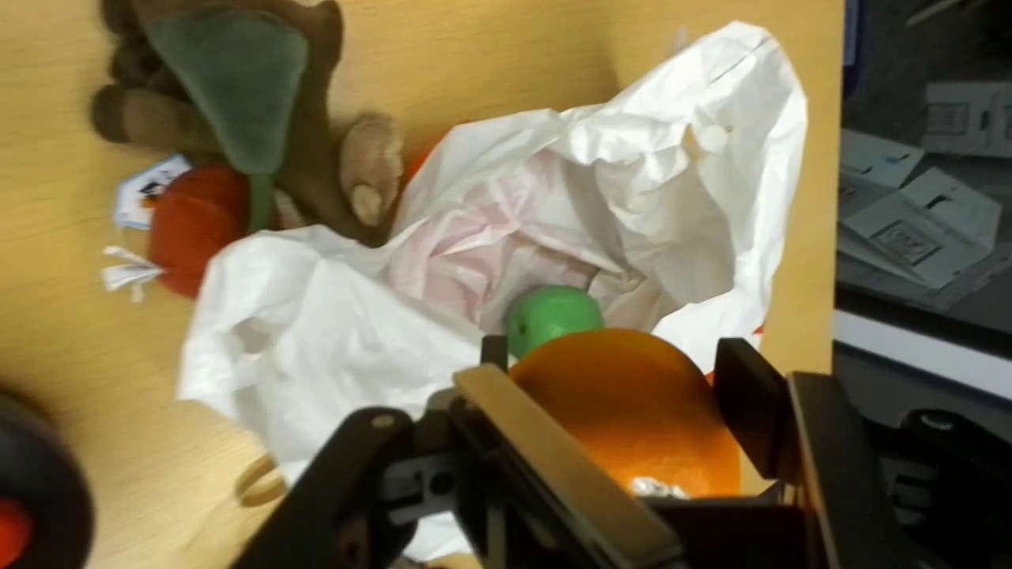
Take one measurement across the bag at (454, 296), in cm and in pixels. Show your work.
True size ≈ 36.1 cm
Opposite edges: (183, 398), (799, 167)
Size in the image = √((799 - 183)² + (398 - 167)²) = 658 px
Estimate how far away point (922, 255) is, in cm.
155.3
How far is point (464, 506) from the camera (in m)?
0.117
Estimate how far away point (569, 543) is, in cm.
7.9
